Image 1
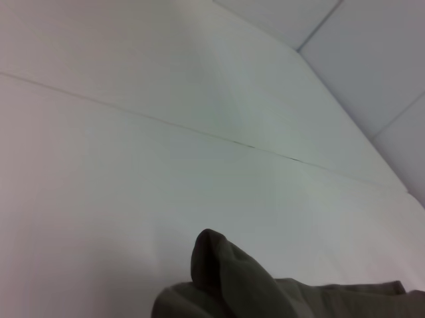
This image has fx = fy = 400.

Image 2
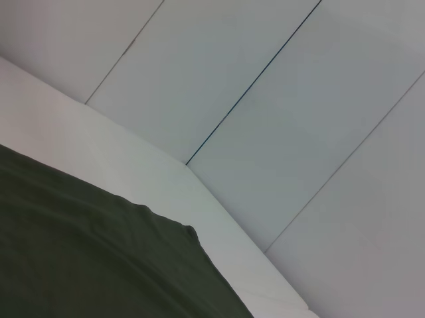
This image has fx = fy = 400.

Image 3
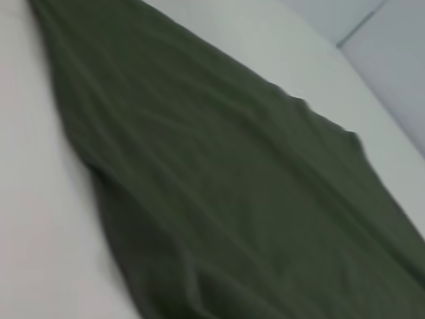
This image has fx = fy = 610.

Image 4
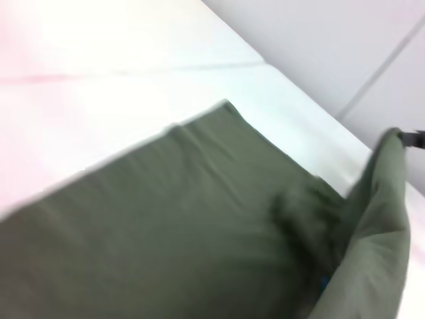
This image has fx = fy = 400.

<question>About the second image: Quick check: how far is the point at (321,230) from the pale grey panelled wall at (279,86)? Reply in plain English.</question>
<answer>~0.441 metres</answer>
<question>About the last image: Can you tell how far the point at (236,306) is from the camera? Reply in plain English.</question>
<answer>0.357 metres or so.</answer>
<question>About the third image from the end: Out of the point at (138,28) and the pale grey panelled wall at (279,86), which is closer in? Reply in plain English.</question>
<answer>That would be the point at (138,28).</answer>
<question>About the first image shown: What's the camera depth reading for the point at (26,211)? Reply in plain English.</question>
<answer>Around 0.294 metres.</answer>
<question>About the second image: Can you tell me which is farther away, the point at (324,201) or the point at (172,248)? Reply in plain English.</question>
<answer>The point at (324,201) lies farther out.</answer>
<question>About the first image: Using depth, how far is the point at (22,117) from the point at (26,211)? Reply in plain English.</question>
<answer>0.103 metres or so.</answer>
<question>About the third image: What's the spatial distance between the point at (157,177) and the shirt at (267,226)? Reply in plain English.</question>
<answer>That's roughly 0.103 metres.</answer>
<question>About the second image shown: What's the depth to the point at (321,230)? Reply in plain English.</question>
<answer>The depth is 0.971 metres.</answer>
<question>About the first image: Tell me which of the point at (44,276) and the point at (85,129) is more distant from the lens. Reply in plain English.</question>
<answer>The point at (85,129) lies farther out.</answer>
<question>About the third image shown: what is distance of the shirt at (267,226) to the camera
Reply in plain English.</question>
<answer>Maybe 0.445 metres.</answer>
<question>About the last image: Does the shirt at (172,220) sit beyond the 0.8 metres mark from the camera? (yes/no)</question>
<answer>no</answer>
